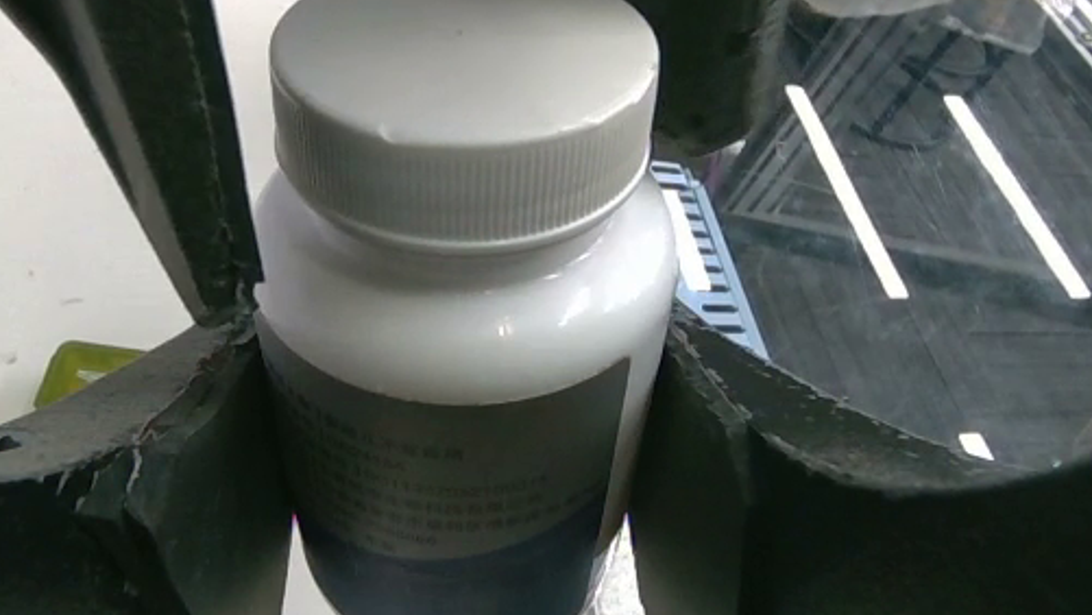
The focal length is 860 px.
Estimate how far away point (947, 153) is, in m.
0.522
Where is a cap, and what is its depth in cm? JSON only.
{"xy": [465, 103], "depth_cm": 7.6}
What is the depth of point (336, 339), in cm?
8.5
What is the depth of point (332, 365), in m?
0.086
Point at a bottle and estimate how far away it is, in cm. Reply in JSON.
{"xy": [465, 219], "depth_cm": 7.5}
